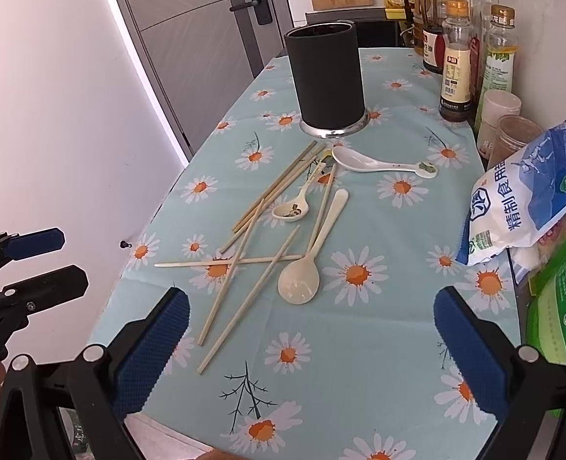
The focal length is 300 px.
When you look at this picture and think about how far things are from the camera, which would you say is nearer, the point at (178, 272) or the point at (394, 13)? the point at (178, 272)
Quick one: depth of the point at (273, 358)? 0.261 metres
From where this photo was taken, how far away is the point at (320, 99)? 0.418 metres
